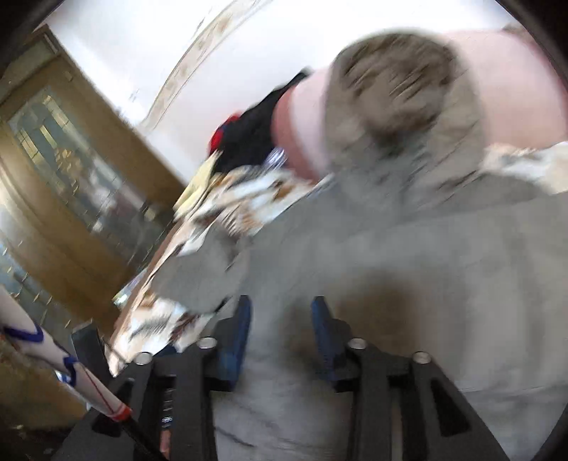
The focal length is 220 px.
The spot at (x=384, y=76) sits 24 cm from the camera.
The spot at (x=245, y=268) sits 35 cm from the camera.
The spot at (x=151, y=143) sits 103 cm from the camera.
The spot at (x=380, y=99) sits 26 cm from the camera.
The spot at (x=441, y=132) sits 20 cm from the camera.
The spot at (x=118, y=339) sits 59 cm from the camera.
